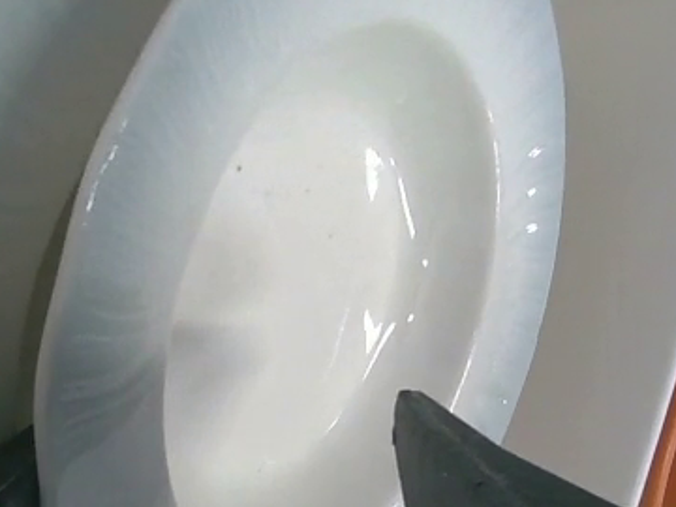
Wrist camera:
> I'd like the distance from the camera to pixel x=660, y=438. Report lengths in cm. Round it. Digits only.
31
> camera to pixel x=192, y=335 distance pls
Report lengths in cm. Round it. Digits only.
15
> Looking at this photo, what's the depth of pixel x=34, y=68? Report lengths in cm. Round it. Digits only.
10
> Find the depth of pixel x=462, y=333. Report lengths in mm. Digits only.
202
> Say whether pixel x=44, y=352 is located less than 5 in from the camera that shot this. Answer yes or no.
Yes
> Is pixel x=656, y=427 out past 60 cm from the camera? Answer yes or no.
No
